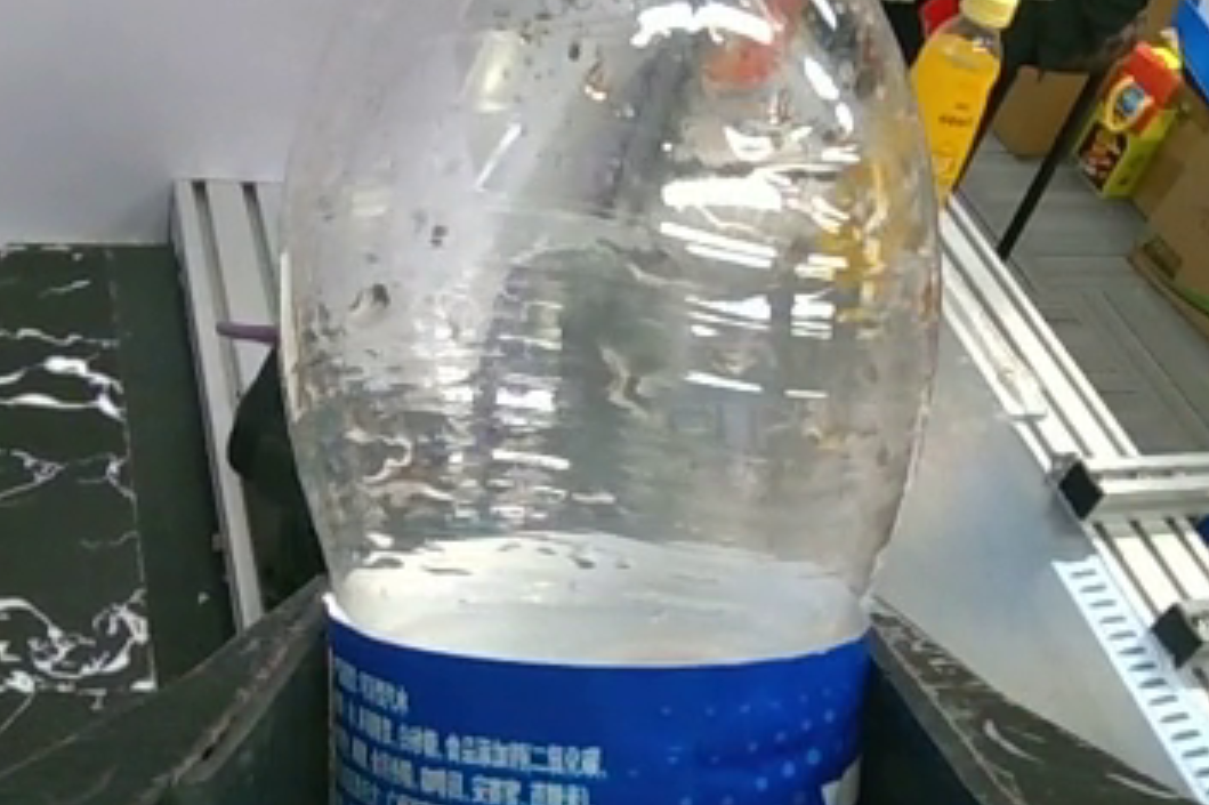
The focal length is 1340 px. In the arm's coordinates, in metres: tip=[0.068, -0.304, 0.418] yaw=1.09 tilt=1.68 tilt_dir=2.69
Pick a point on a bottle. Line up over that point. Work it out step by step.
Bottle: pixel (611, 234)
Spot straight below the gripper: (604, 617)
Offset right in the picture: about -0.014 m
Offset up in the picture: about -0.011 m (measured parallel to the ground, though from here the point appears above the landing spot)
Picture right, in the arm's axes = (cos(yaw), sin(yaw)) = (cos(1.09), sin(1.09)) = (0.462, 0.887)
Picture up, in the arm's axes = (-sin(yaw), cos(yaw)) = (-0.887, 0.462)
Move = offset right * picture right + offset up * picture up = -0.014 * (0.462, 0.887) + (-0.011) * (-0.887, 0.462) = (0.003, -0.018) m
New position = tip + move = (0.068, -0.304) + (0.003, -0.018) = (0.071, -0.322) m
Length of the move = sqrt(0.003^2 + (-0.018)^2) = 0.018 m
Lined up before moving (within 0.02 m)? 0.018 < 0.02, so yes
